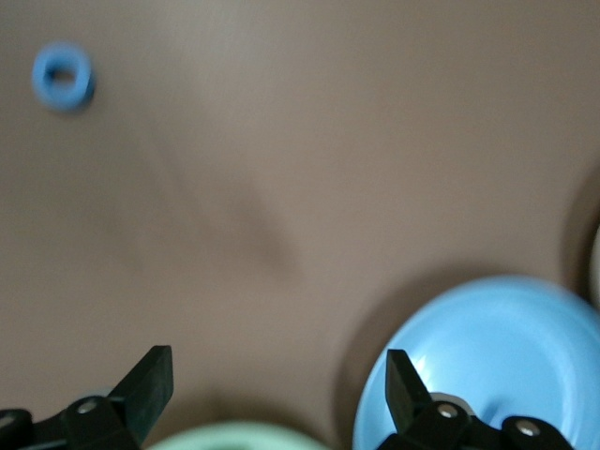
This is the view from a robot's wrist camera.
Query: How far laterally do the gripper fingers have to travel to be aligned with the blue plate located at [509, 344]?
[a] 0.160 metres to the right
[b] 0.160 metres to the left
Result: [a] 0.160 metres to the right
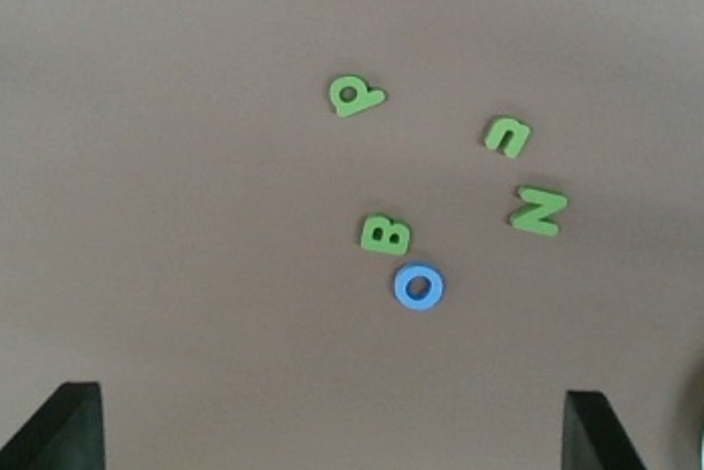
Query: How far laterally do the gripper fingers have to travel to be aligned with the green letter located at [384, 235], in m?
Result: 0.010 metres to the right
